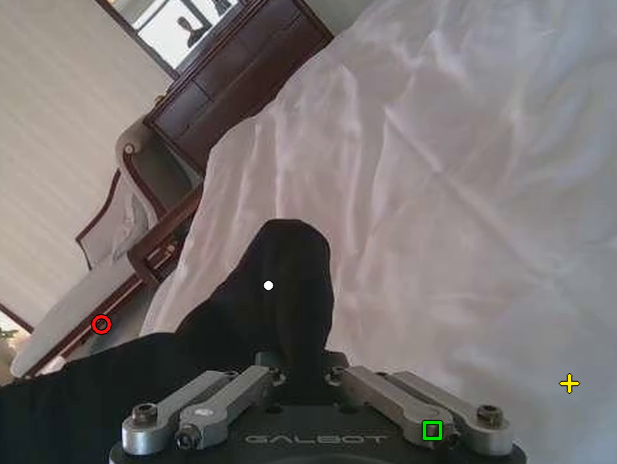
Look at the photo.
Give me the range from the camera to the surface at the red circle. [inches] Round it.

138 inches

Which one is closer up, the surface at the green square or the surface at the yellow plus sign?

the surface at the green square

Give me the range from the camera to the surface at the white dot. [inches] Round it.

9 inches

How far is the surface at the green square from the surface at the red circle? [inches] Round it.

147 inches

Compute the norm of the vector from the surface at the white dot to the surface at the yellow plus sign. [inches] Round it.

6 inches

